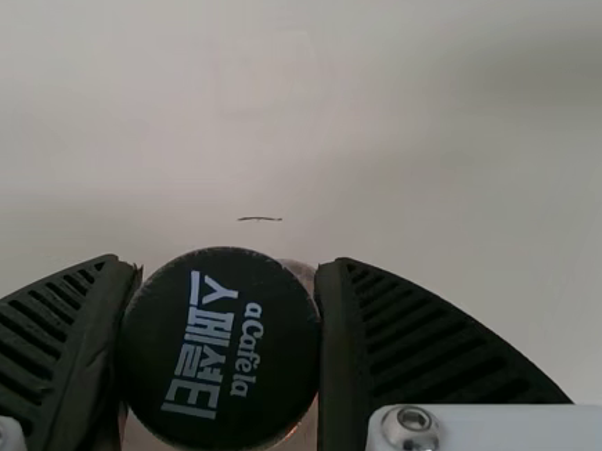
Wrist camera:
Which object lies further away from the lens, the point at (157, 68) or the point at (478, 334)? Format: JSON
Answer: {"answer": "point at (157, 68)"}
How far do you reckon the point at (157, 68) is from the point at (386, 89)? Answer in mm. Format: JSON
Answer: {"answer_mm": 136}
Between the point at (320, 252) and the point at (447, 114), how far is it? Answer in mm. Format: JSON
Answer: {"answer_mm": 116}
